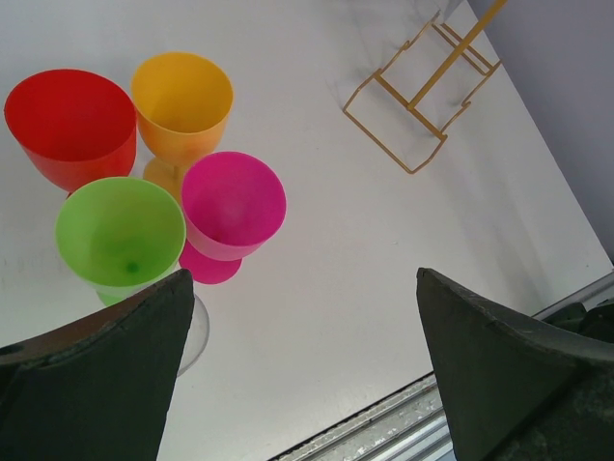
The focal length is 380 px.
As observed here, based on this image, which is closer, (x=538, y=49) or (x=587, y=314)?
(x=587, y=314)

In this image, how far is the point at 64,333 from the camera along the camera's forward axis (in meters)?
0.086

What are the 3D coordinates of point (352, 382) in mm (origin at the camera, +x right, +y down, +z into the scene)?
(56, 184, 453)

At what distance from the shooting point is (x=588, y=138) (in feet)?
2.423

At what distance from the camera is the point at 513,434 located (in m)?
0.080

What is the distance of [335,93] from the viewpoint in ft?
1.961

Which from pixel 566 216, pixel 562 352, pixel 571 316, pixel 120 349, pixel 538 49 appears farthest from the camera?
pixel 538 49

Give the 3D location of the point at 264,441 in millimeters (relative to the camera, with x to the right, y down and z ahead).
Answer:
(-46, 225, 398)

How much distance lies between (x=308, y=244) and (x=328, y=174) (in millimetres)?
113

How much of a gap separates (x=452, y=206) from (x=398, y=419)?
333 millimetres

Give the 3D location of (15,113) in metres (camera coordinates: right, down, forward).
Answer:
(-0.209, -0.084, 0.268)

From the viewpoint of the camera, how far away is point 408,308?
515 millimetres

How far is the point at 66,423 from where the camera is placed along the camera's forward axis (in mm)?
72

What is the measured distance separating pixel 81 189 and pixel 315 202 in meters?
0.309

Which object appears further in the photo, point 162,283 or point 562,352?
point 162,283

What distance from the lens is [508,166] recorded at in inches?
27.14

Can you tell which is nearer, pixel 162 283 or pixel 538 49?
pixel 162 283

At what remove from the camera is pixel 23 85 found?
0.886 feet

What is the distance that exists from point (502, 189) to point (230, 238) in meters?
0.513

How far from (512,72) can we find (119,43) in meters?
0.795

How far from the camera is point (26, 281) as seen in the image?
371mm

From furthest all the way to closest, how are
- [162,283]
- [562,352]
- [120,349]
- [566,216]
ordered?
1. [566,216]
2. [162,283]
3. [120,349]
4. [562,352]

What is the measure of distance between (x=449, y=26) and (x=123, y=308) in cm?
87.7
